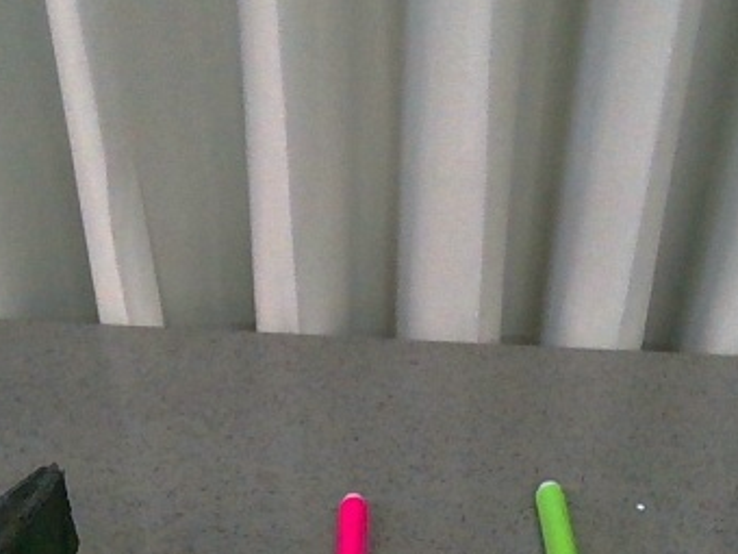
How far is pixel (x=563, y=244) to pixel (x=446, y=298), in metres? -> I get 0.09 m.
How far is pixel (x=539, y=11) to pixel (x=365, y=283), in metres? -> I get 0.23 m.
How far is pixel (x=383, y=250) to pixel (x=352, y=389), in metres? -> I get 0.12 m.
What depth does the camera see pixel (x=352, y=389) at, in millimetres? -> 593 mm or so.
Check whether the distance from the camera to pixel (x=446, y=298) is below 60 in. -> yes
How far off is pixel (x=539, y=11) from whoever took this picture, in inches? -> 22 in, roughly.
